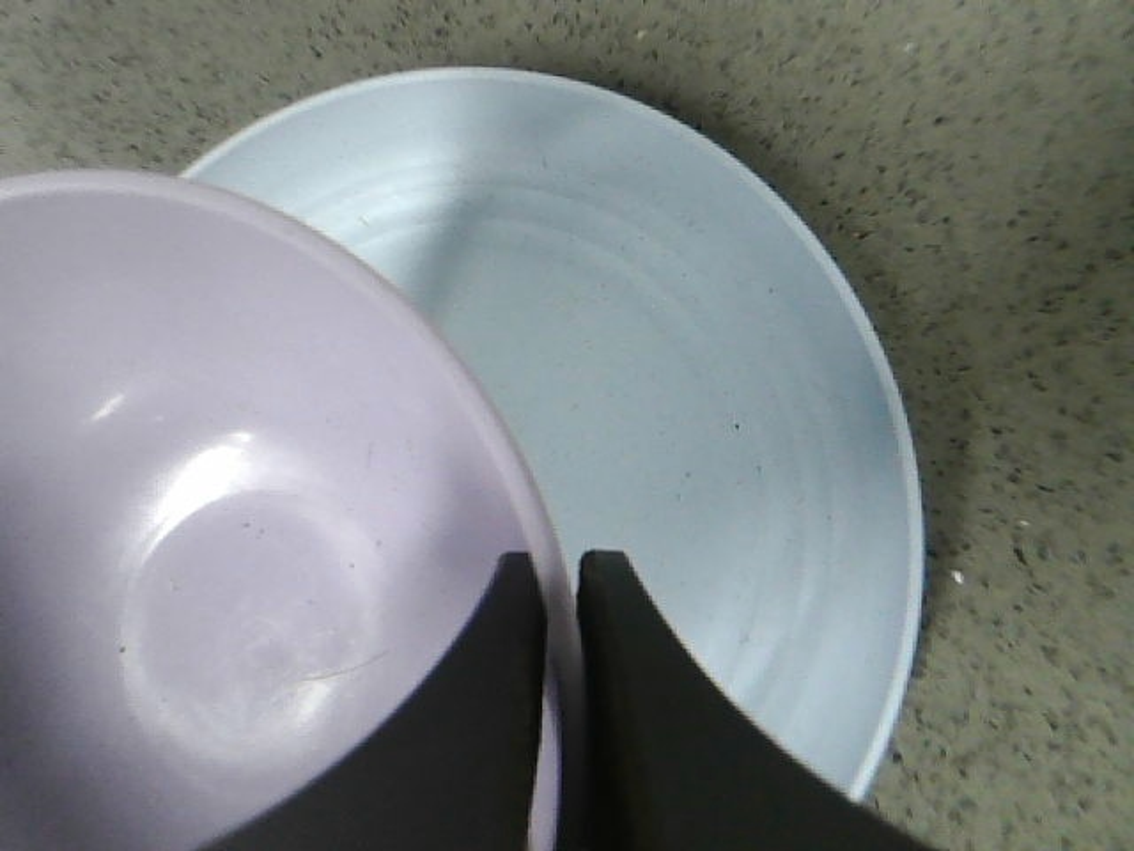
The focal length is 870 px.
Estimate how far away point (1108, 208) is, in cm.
21.3
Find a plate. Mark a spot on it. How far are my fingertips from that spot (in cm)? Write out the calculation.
Where the fingertips would meet: pixel (566, 615), depth ≈ 12.0 cm
Plate: pixel (679, 359), depth ≈ 21.7 cm
Ahead = object depth - fingertip depth = 21.7 - 12.0 = 9.7 cm
Right of the fingertips ≈ 2.8 cm
Down from the fingertips ≈ -4.0 cm
Distance = √(ahead² + right² + down²) = √(9.7² + 2.8² + (-4.0)²) = 10.9 cm
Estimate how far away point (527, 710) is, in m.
0.079
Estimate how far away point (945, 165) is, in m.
0.222
